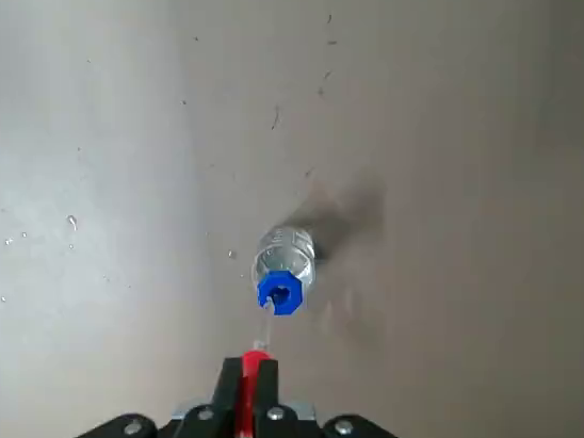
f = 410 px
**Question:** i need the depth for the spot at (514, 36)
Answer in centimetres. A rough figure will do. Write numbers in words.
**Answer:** Thirty-six centimetres

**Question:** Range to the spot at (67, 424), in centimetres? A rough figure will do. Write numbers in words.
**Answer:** Forty-eight centimetres

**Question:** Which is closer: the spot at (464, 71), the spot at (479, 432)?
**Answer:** The spot at (464, 71)

